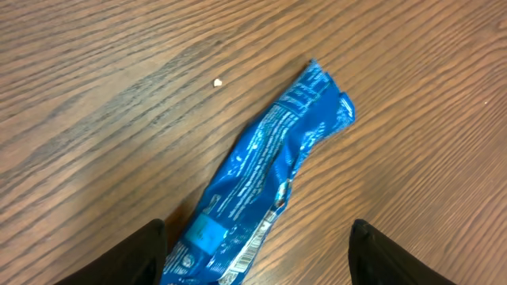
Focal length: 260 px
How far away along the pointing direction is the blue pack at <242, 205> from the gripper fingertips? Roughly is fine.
0.06 m
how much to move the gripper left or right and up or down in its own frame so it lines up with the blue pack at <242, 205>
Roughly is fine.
left: 0.01 m, down: 0.04 m
